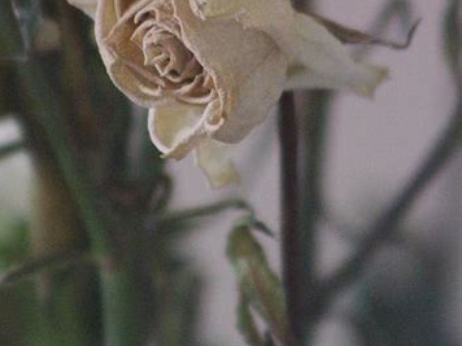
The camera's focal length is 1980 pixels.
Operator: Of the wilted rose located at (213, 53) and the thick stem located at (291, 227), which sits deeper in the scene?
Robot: the thick stem
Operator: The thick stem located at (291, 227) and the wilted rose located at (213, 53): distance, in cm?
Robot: 5.0 cm
